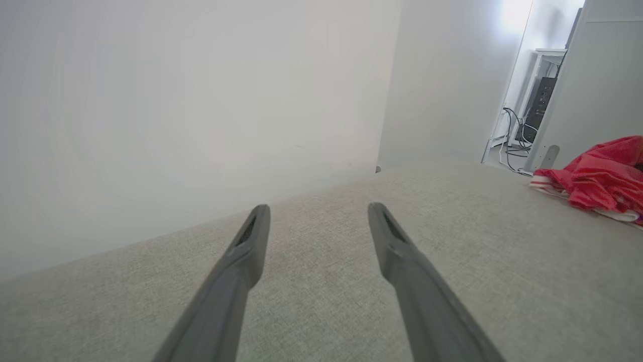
How far from the camera would you say the red jersey at pixel (598, 176) is, in mm? A rough figure will do. Write numbers in words.
Three hundred eight millimetres
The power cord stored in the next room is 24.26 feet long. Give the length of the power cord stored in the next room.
The power cord is 24.26 feet long.
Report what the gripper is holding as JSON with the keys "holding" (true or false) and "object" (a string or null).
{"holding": false, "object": null}
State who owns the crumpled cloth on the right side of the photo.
The photo doesn't show who owns the cloth, so I can't tell.
Find the distance between the spot at pixel (473, 182) and the camera. Give it in mm. A rough figure will do. Write numbers in words.
Three hundred fifty-three millimetres
What's the distance to the spot at pixel (441, 170) from the camera position, in mm? A rough figure will do. Write numbers in words.
Three hundred ninety-six millimetres
When you look at this picture and think about how far things are from the camera, which would you say is nearer, the spot at pixel (123, 36) or the spot at pixel (262, 315)?
The spot at pixel (262, 315)
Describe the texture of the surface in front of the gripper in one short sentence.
The surface has a fine, speckled grey texture.
